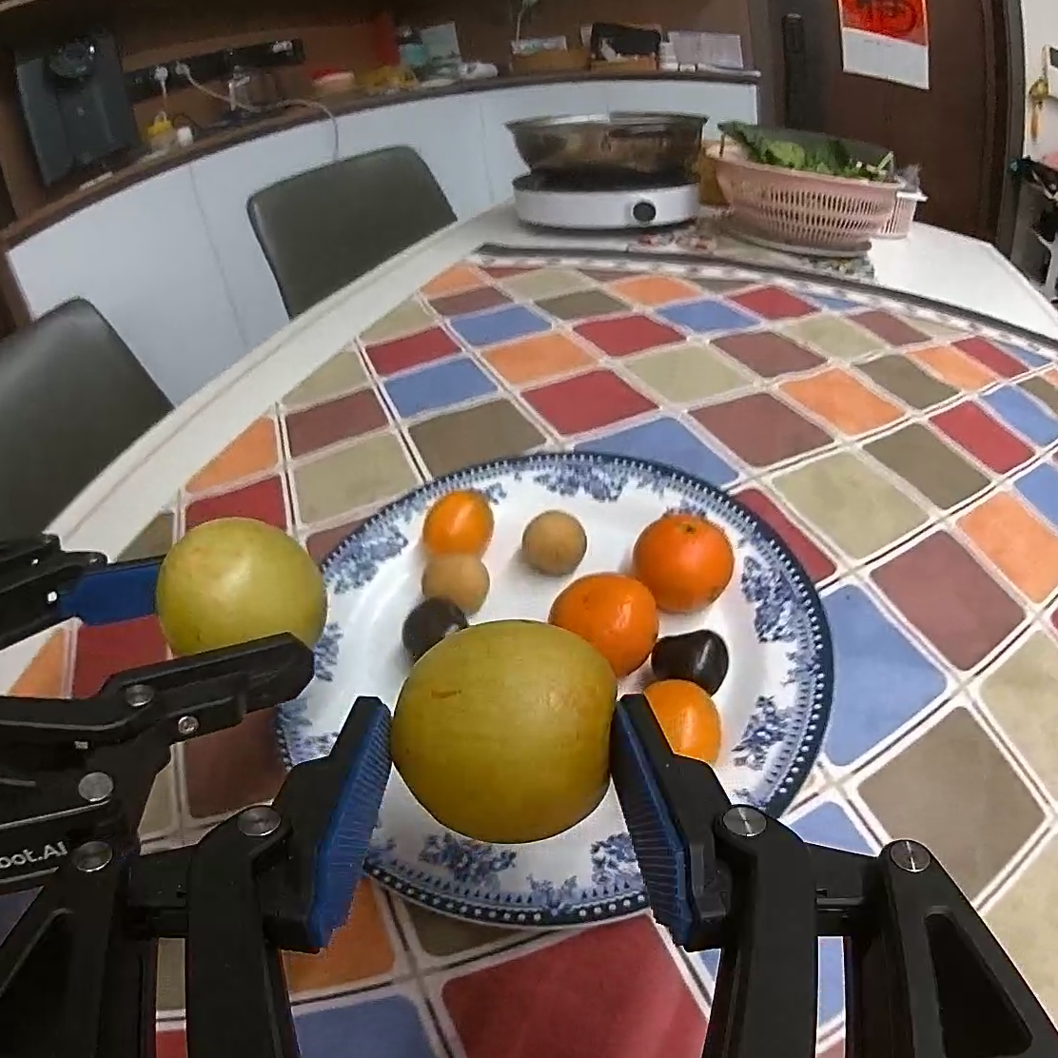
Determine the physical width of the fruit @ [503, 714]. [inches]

1.6 inches

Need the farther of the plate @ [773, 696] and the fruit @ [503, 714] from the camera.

the plate

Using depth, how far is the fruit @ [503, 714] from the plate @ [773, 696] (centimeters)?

13.0 centimeters

